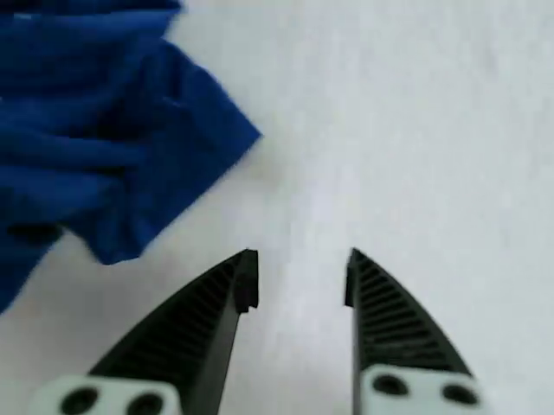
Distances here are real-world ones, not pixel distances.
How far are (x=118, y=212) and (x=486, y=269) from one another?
15.3 cm

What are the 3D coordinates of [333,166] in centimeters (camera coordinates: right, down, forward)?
(2.3, -1.6, 15.7)

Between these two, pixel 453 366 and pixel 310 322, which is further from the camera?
pixel 310 322

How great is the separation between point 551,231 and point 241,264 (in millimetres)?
126

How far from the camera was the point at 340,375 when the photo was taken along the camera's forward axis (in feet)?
0.58

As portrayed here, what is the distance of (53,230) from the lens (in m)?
0.14

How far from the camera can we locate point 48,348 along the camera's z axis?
0.19 metres

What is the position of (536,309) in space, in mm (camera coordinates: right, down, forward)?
(108, 43, 164)

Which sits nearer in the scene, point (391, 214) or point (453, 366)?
point (453, 366)

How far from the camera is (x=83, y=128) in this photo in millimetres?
132

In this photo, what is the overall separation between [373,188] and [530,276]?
2.92 inches

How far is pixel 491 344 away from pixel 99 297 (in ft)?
0.57

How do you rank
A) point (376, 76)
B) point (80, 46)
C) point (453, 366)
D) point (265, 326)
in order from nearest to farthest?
point (453, 366), point (80, 46), point (376, 76), point (265, 326)

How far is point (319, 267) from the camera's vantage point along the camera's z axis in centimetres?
16.7

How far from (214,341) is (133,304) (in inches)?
4.03

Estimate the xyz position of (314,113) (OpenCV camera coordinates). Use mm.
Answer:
(15, -37, 152)

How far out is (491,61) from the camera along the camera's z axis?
0.14m

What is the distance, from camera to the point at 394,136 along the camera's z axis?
15.2cm

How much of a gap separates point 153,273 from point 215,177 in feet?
0.18

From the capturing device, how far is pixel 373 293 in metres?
0.11

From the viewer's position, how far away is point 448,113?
0.15 m

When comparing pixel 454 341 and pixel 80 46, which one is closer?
pixel 80 46

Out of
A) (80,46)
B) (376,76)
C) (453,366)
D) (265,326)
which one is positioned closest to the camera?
(453,366)
